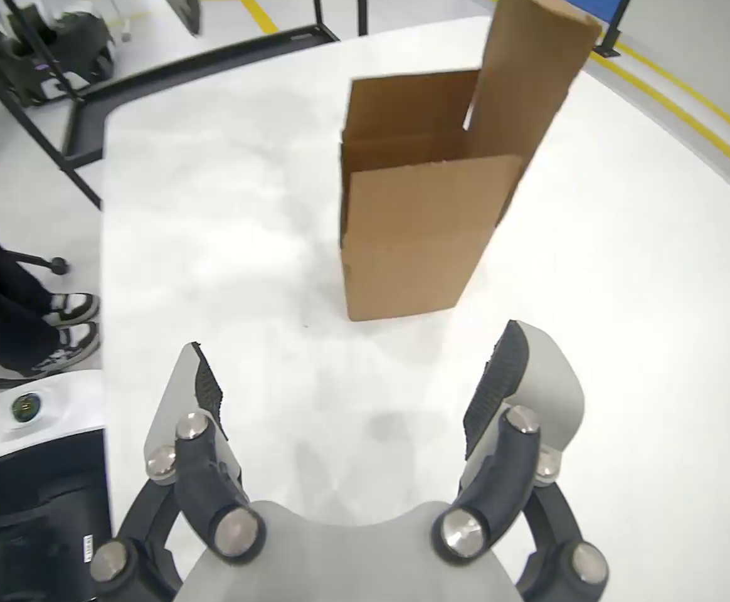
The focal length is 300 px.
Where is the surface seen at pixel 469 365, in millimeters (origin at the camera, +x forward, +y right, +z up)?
(202, 67, -46)

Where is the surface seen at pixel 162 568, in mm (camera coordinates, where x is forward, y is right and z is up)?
(63, -46, -60)

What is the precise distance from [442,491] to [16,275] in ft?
3.722

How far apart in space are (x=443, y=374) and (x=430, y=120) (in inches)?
6.04

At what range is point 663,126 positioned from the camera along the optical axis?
1.403 metres

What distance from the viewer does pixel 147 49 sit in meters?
1.925

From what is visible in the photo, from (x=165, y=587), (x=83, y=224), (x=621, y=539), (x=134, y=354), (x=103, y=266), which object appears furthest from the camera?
(x=83, y=224)

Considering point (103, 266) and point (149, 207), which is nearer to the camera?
point (103, 266)

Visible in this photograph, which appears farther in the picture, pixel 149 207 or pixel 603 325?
pixel 149 207

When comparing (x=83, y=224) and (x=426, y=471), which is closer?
(x=426, y=471)

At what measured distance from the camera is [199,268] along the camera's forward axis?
0.825 ft

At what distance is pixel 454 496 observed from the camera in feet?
0.539

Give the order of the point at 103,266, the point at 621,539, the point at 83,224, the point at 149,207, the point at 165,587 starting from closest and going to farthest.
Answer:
the point at 165,587, the point at 621,539, the point at 103,266, the point at 149,207, the point at 83,224

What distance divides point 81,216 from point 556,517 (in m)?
1.609

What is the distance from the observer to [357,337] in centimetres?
21.5

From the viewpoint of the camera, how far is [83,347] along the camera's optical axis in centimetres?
81.2

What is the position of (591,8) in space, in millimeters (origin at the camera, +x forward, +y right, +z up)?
(1686, 1314, 1708)

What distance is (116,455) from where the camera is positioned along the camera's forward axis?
6.98 inches

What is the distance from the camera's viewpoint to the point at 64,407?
41.8cm

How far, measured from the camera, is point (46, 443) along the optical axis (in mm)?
399

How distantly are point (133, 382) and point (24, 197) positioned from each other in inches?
67.80

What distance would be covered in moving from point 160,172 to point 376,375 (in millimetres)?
314

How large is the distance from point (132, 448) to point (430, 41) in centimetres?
59.2
